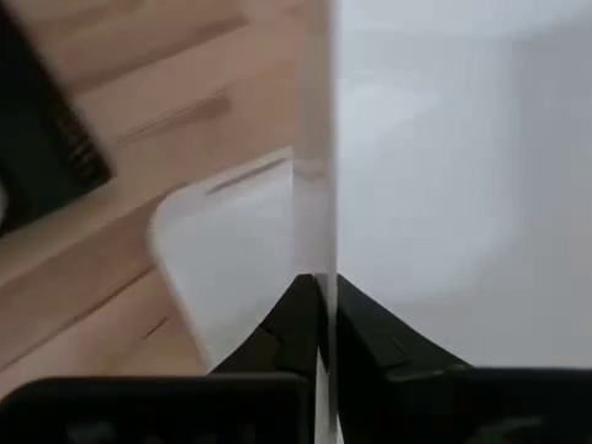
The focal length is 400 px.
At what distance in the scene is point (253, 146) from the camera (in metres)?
0.318

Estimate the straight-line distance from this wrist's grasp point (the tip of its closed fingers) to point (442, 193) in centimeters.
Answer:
9.5

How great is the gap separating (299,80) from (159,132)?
0.423 feet

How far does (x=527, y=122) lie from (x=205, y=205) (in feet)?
0.666

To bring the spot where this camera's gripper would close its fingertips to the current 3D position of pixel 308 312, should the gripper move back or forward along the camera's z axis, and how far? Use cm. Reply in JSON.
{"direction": "back", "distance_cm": 2.9}

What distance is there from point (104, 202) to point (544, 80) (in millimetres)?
265

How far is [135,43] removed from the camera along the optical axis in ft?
0.992

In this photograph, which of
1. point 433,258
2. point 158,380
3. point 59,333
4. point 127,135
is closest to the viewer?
point 158,380

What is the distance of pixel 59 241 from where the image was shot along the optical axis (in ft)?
0.836

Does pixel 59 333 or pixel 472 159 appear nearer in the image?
pixel 472 159

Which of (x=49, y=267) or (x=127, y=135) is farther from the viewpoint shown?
(x=127, y=135)

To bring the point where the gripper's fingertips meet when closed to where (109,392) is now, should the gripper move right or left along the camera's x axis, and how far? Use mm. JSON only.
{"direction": "left", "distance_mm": 24}

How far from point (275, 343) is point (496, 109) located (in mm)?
168

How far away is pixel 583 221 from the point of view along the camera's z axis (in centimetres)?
18.4

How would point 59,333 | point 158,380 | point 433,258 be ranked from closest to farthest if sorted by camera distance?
point 158,380 < point 433,258 < point 59,333

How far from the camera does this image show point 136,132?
288 millimetres

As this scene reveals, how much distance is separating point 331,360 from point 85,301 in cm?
21.9

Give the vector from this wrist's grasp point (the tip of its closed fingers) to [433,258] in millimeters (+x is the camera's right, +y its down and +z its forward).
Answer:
(52, -4, 66)

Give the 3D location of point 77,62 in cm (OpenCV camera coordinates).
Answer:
(-15.8, -11.5, 28.4)

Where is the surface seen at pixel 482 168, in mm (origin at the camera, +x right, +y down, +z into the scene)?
(84, -24, 183)

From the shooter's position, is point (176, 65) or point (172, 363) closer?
point (172, 363)

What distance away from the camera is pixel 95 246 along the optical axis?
0.858 ft

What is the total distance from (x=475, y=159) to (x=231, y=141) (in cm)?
18.8

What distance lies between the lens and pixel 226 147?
1.015 ft

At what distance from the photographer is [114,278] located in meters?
0.261

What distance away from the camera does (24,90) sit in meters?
0.261

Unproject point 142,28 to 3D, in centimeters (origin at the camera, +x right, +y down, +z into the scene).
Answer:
(-11.9, -15.0, 30.7)
